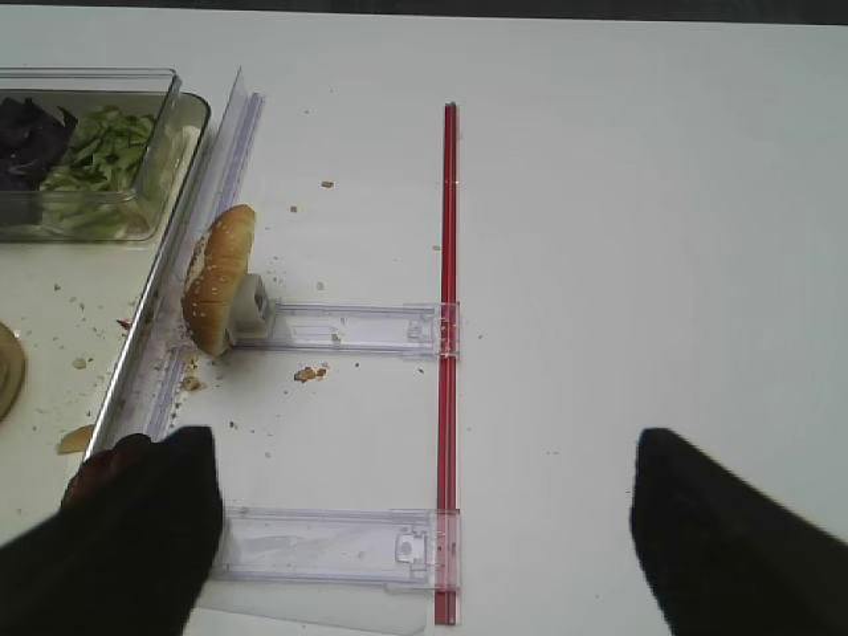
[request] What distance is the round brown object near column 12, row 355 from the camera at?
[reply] Around 38.0 cm
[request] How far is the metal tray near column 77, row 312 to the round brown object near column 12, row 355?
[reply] Around 4.5 cm
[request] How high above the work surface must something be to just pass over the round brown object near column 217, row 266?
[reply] Around 8.5 cm
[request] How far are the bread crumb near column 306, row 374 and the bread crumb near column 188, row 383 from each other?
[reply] Around 6.9 cm
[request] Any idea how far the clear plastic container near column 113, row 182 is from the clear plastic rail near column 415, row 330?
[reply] Around 23.7 cm
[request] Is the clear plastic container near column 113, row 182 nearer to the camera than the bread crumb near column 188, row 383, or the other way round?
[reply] The bread crumb
